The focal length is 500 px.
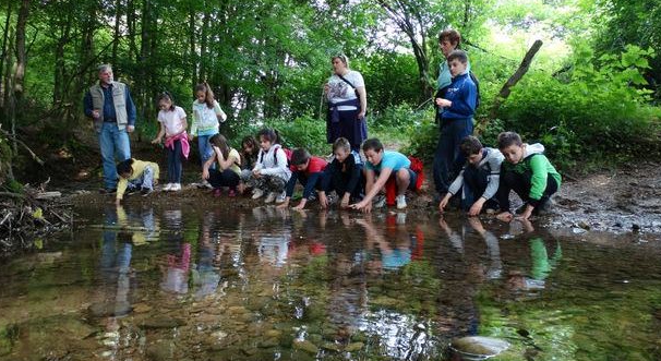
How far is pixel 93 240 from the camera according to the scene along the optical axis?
4.22 meters

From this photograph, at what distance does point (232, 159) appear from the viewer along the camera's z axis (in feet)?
26.4

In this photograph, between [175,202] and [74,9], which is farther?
[74,9]

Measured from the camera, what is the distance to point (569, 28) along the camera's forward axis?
2152 centimetres

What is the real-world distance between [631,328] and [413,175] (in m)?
4.98

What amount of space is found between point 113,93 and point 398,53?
48.0 ft

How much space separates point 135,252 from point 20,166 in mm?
8362

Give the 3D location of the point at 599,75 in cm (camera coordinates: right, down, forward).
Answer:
(421, -164, 780)

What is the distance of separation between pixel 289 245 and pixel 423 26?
16.2 metres

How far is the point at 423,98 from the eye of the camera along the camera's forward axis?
19321 mm

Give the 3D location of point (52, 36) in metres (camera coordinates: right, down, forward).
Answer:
(-6.81, -3.53, 12.06)

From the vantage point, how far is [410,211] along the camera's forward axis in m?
6.81

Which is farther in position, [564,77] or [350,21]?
[350,21]

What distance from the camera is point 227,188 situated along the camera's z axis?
27.1 feet

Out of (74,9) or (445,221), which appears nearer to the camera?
(445,221)

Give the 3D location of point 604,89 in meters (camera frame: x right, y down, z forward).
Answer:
(4.24, -1.40, 7.70)

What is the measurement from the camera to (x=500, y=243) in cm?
426

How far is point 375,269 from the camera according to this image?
125 inches

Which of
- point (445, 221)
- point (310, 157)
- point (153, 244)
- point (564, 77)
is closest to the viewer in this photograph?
point (153, 244)

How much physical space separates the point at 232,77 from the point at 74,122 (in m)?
5.38

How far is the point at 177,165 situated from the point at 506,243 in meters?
6.10

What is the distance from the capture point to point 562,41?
23.2 metres

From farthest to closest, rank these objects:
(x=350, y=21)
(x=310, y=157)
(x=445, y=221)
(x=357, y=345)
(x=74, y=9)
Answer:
(x=350, y=21)
(x=74, y=9)
(x=310, y=157)
(x=445, y=221)
(x=357, y=345)
